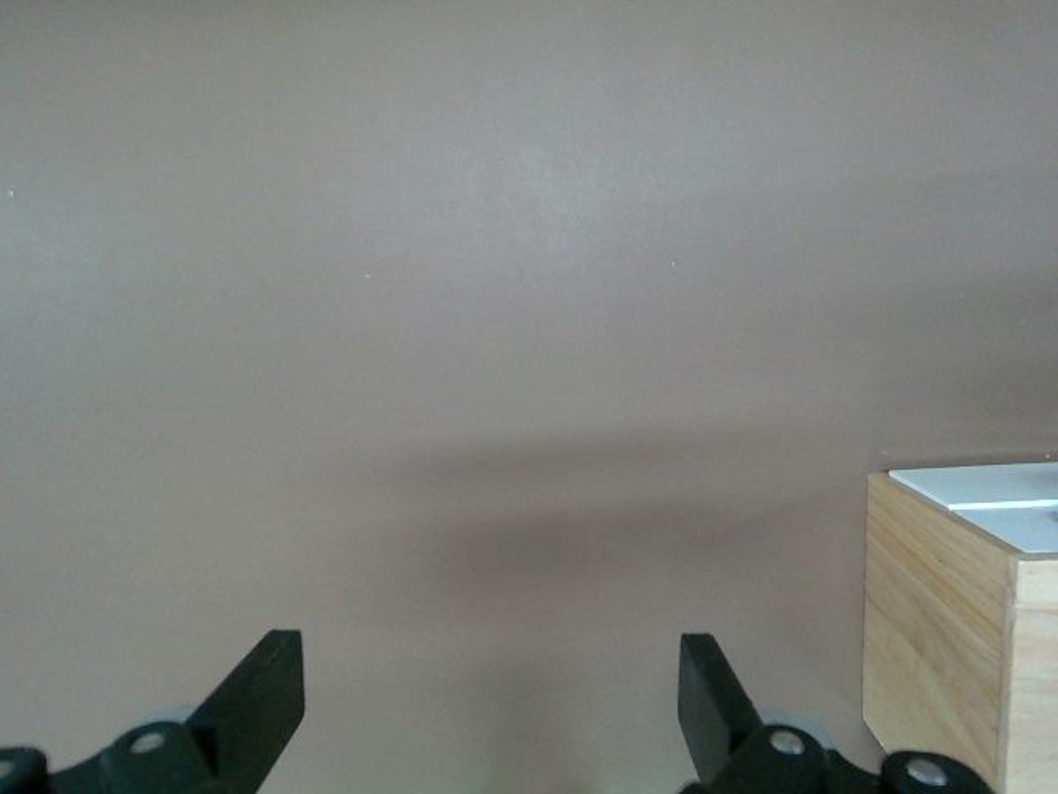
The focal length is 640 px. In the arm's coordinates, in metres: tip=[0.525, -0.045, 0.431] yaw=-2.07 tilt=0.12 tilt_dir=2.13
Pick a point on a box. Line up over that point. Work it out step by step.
Box: pixel (961, 612)
Spot straight below the gripper: (551, 378)
Error right in the image: about 0.300 m
Error up in the image: about -0.151 m
Image right, in the arm's axes = (cos(yaw), sin(yaw)) = (cos(-2.07), sin(-2.07)) = (-0.479, -0.878)
Image up, in the arm's axes = (-sin(yaw), cos(yaw)) = (0.878, -0.479)
Move = error right * image right + error up * image up = 0.300 * (-0.479, -0.878) + (-0.151) * (0.878, -0.479) = (-0.276, -0.191) m
Goal = tip + move = (0.525, -0.045) + (-0.276, -0.191) = (0.249, -0.236) m
Length of the move = sqrt((-0.276)^2 + (-0.191)^2) = 0.336 m
Already lined up (within 0.02 m)? 0.336 >= 0.02, so no
